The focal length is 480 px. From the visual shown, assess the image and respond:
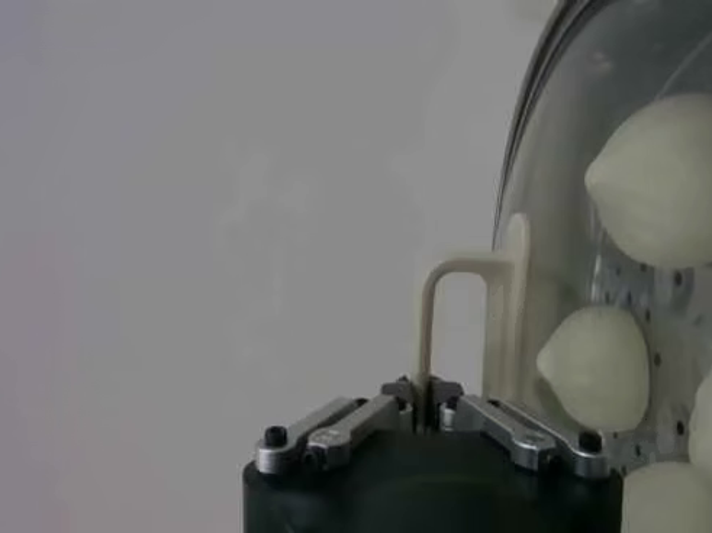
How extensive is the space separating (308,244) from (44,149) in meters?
0.277

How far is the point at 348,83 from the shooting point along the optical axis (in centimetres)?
48.7

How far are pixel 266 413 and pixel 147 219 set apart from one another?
228 mm

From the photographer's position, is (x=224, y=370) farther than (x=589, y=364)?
Yes

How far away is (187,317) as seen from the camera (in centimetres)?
49.1

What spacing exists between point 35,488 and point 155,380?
0.517ft

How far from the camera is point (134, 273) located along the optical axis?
493 millimetres

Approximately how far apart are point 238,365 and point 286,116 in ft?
0.839

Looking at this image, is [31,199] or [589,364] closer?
[589,364]

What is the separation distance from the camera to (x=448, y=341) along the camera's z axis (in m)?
0.484

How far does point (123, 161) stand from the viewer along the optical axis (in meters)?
0.496

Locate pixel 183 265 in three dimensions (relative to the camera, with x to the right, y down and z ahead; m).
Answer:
(-0.170, -0.001, 0.491)

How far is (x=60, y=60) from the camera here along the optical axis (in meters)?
0.503

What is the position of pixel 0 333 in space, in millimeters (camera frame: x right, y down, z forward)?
(-349, 67, 502)

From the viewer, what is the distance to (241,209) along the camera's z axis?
490 millimetres

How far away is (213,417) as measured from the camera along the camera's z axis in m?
0.495

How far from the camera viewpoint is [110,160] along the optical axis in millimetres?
497

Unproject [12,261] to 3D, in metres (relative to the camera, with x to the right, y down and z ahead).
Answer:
(-0.338, -0.005, 0.503)

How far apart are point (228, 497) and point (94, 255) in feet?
0.913

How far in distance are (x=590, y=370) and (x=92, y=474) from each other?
486 mm
